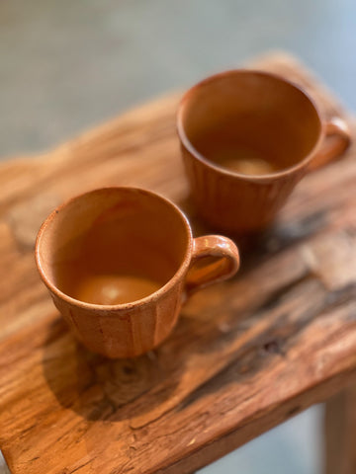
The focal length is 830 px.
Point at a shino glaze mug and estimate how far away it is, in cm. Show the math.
Pixel: (127, 267)
Edge pixels: (38, 267), (237, 267)
Span in the image = 237 - 38 = 199 px
Real span ~ 11.7 cm
Distance = focal length * real span / span in the image = 830 * 11.7 / 199 = 48.8 cm
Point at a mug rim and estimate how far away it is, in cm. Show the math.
Pixel: (128, 304)
Edge pixels: (37, 263), (191, 243)
Span in the image = sqrt((191 - 37)**2 + (263 - 243)**2) = 155 px
Real span ~ 8.2 cm
Distance = focal length * real span / span in the image = 830 * 8.2 / 155 = 43.9 cm
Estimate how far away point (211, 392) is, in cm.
49.6
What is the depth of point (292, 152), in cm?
56.1
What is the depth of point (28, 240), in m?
0.556
